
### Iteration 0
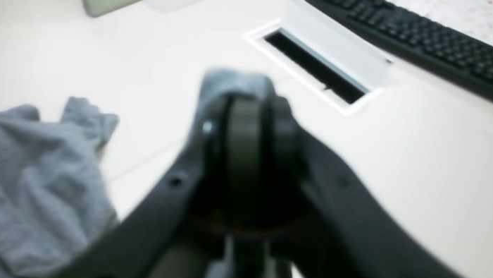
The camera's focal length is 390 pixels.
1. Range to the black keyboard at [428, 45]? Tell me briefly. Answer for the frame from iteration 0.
0.644 m from the camera.
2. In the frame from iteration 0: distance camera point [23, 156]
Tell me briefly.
Roughly 0.445 m from the viewpoint.

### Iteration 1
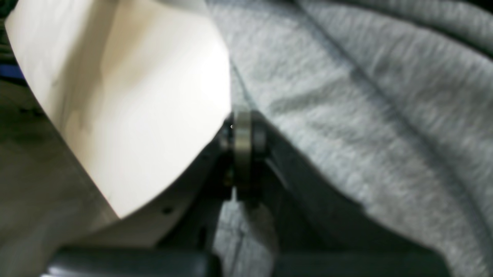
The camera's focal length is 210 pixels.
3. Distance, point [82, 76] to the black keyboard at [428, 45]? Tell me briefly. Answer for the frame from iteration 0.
It's about 0.553 m.

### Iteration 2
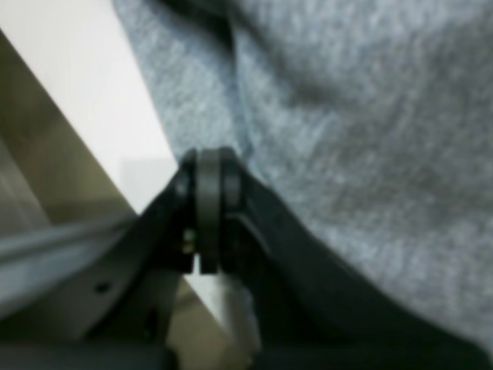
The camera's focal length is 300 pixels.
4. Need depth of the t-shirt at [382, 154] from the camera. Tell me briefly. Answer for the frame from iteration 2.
0.104 m.

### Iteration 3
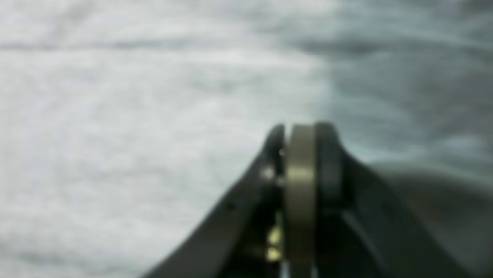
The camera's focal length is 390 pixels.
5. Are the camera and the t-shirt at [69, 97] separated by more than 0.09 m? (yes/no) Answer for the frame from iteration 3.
yes
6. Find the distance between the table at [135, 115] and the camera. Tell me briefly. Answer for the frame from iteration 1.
0.192 m or so.
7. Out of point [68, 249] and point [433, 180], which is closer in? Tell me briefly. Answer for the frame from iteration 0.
That's point [68, 249].
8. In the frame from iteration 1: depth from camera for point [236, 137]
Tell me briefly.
I'd estimate 0.092 m.
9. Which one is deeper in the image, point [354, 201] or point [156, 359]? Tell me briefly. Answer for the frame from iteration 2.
Point [354, 201] is the more distant one.
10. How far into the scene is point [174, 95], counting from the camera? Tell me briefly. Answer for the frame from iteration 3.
That's 0.183 m.
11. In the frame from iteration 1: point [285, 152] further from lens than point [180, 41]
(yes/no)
no
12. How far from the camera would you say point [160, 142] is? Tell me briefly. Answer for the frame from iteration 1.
That's 0.176 m.
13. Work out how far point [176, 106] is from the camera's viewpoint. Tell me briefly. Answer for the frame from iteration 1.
That's 0.165 m.
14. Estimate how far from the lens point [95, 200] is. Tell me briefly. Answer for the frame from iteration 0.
Looks like 0.417 m.
